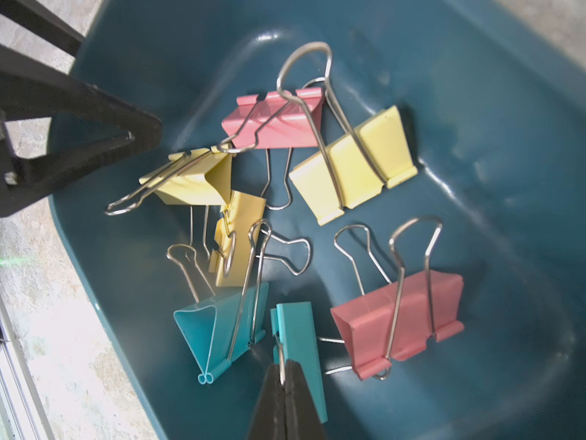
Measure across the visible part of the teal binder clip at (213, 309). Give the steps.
Real size ≈ 5.0 cm
Edges: (174, 317), (266, 299)
Size in the image = √((266 - 174)² + (317 - 299)²) = 94 px
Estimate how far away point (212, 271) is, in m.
0.152
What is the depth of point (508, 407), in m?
0.106
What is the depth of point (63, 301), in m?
0.237
